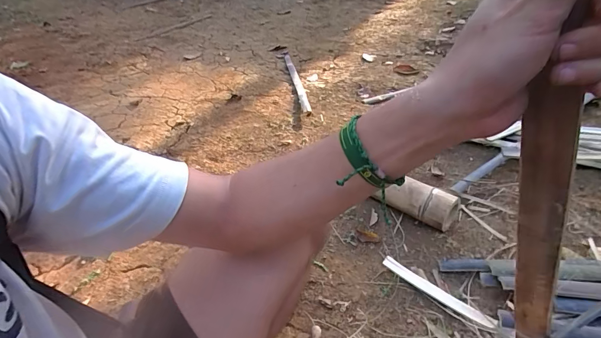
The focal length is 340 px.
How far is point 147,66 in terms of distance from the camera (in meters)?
2.031

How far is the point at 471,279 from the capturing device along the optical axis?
764mm

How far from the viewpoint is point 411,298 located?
2.470 ft

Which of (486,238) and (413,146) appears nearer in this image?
(413,146)

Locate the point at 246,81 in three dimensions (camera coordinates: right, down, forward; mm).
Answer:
(-280, -456, 1772)

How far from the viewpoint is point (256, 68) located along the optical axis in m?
1.897

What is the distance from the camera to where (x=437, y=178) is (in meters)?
1.057

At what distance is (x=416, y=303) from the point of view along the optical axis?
2.440 feet

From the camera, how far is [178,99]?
5.428 feet

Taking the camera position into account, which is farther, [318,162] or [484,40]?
[318,162]

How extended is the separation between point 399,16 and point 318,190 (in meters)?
2.518

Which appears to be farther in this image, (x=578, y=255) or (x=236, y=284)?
(x=578, y=255)

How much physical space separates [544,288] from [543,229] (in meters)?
0.085

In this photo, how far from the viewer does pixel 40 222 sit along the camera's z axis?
261mm

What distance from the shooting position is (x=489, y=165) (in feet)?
3.393

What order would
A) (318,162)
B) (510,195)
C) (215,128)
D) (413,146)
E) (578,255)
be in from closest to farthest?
(413,146) < (318,162) < (578,255) < (510,195) < (215,128)

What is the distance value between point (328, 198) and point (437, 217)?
0.657m

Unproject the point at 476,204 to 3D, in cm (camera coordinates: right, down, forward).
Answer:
(49.1, 10.0, 95.1)

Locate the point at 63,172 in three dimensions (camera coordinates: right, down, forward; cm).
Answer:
(-17.7, 0.2, 25.5)

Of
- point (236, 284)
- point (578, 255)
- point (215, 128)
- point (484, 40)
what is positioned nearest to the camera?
point (484, 40)

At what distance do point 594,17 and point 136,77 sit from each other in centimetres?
209.9

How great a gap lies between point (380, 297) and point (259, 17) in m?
2.503

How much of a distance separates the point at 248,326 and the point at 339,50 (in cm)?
191.7
